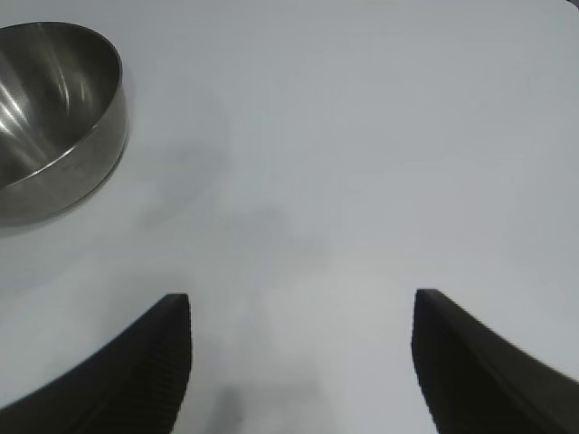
Question: Estimate the camera's range to the spot at (118, 156). Use a full sentence.
Answer: The distance between the lens and the spot at (118, 156) is 0.419 m.

Question: Would you say the spot at (283, 17) lies more than 1 m from where the camera is?
Answer: no

Question: What's the depth to the spot at (505, 217)? Use a full sentence.
Answer: In camera coordinates, the spot at (505, 217) has a depth of 0.385 m.

